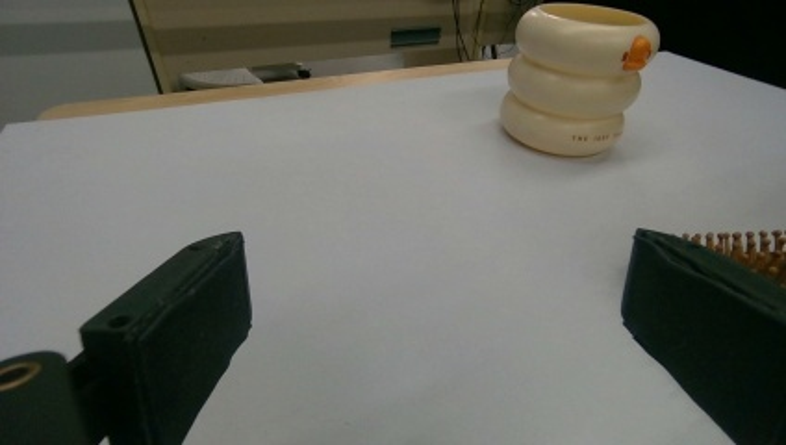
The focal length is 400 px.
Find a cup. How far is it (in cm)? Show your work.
Position in the image: (588, 45)
Opposite edges: (508, 65), (637, 92)
Size in pixels = sqrt((637 - 508)^2 + (92 - 65)^2) = 132 px
True size: about 9.8 cm
Depth = focal length * true size / size in pixels = 400 * 9.8 / 132 = 29.7 cm
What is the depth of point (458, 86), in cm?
44.8
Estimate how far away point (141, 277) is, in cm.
20.6
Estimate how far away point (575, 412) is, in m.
0.161
